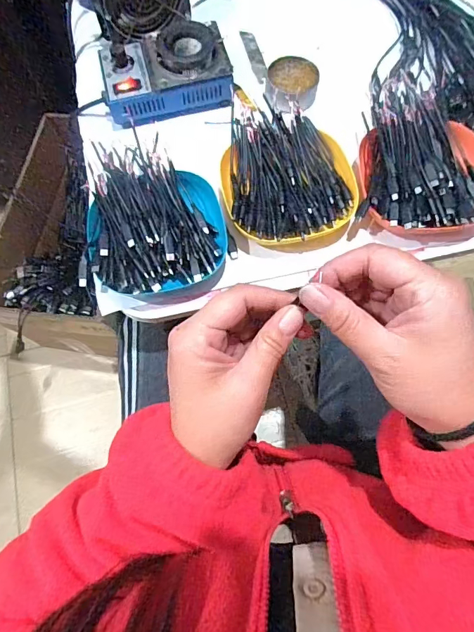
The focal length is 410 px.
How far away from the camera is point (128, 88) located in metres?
0.47

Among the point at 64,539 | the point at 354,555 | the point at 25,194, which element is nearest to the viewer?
the point at 354,555

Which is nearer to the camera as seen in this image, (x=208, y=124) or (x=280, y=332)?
(x=280, y=332)

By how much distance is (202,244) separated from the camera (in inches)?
16.45

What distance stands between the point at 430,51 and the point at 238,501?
576 millimetres

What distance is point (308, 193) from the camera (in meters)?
0.43

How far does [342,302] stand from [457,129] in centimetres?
35.1

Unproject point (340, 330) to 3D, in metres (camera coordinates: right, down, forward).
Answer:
(0.058, 0.008, 0.230)

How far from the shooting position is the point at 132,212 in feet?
1.37

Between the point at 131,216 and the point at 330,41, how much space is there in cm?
37.0

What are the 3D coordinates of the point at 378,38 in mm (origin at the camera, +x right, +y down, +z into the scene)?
(183, -360, 533)

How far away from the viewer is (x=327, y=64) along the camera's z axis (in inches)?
20.83

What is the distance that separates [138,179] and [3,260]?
0.47m

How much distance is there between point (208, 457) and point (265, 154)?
13.04 inches

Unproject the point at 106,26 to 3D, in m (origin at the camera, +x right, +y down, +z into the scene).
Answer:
(-0.165, -0.366, 0.519)

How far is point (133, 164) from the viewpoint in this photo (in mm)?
439

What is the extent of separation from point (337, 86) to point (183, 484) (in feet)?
1.64

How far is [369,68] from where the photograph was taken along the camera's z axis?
1.691ft

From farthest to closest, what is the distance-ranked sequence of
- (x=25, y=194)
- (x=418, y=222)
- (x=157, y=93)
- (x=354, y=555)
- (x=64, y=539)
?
(x=25, y=194)
(x=157, y=93)
(x=418, y=222)
(x=64, y=539)
(x=354, y=555)

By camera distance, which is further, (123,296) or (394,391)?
(123,296)

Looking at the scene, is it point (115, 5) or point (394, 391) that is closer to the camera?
point (394, 391)

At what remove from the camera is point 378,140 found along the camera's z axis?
0.44 metres

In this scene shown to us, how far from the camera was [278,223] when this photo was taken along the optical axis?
0.42 m
